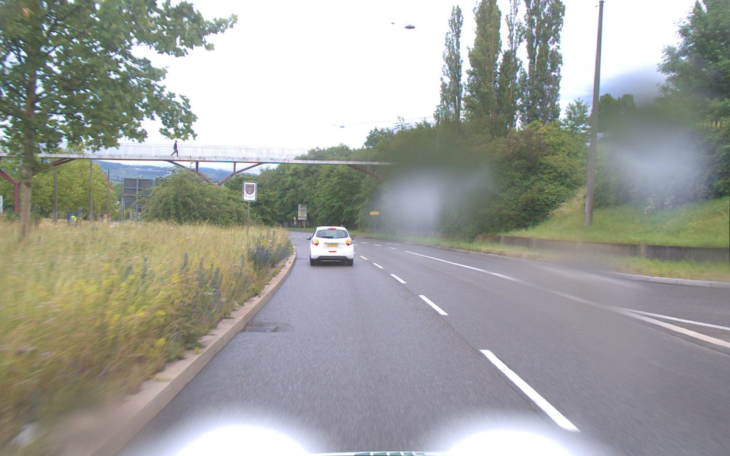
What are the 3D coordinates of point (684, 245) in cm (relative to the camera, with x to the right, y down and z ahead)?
(1004, 65, 1963)

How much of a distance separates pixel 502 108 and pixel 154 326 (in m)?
75.2

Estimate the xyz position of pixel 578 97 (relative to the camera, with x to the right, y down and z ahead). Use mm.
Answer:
(16884, -9781, 49865)

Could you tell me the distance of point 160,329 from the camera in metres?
6.79

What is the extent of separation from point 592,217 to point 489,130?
1449 inches

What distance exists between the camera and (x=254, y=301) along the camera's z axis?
11.2 m

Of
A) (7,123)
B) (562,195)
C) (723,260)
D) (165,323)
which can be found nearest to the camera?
(165,323)

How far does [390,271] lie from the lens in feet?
69.1

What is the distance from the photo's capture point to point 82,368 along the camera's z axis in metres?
4.88

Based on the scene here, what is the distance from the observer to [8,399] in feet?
12.8

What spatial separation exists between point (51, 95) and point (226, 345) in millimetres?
6346

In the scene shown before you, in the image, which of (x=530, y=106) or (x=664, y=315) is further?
(x=530, y=106)

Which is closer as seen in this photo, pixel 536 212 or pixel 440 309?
pixel 440 309

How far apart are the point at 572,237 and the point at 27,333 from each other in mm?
26592

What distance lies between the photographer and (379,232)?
7403 centimetres

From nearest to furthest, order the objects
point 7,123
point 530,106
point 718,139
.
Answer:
point 7,123 < point 718,139 < point 530,106

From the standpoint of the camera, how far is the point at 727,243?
18.5 m

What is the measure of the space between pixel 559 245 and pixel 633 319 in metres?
18.6

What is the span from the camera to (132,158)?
63.5 metres

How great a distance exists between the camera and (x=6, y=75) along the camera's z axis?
1157cm

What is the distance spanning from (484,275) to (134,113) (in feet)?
38.3

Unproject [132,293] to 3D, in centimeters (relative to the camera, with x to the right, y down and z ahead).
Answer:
(-269, 75, 695)
